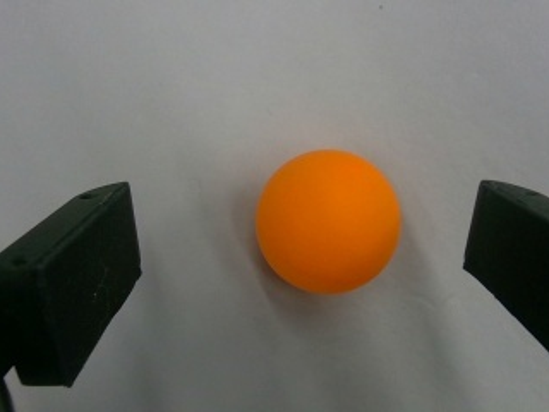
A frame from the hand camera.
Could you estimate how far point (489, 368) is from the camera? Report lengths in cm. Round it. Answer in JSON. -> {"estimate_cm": 12}
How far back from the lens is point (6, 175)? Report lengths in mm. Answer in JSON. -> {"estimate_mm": 125}
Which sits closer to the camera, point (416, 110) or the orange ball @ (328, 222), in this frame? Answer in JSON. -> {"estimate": "orange ball @ (328, 222)"}
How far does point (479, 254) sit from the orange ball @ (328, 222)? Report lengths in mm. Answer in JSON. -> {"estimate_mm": 37}
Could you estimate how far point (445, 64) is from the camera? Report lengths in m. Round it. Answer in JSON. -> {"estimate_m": 0.13}
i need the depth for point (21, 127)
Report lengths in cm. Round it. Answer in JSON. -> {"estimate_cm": 13}
